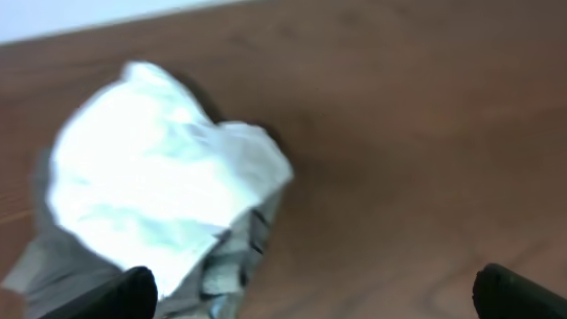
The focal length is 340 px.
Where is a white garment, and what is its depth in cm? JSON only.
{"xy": [161, 173], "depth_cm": 37.0}
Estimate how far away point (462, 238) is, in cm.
43.6
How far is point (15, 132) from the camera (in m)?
0.534
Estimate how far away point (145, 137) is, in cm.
38.8
